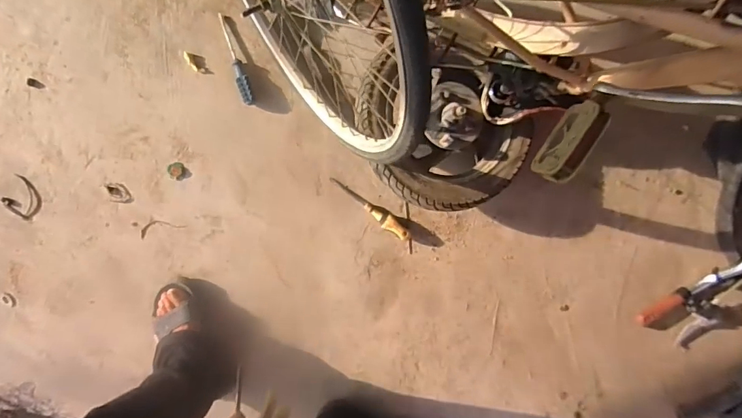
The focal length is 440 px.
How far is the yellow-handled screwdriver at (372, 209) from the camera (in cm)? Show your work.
Edges: (331, 180), (410, 234)
Physical size across the line of sight ≈ 21.3 cm
Size in pixels = √((410 - 331)² + (234 - 180)²) = 96 px
Distance from the camera = focal length × physical size / size in pixels = 440 × 21.3 / 96 = 97.6 cm
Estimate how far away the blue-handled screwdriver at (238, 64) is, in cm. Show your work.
Edges: (221, 13), (249, 105)
Physical size across the line of sight ≈ 20.4 cm
Size in pixels = √((249 - 221)² + (105 - 13)²) = 96 px
Distance from the camera = focal length × physical size / size in pixels = 440 × 20.4 / 96 = 93.5 cm
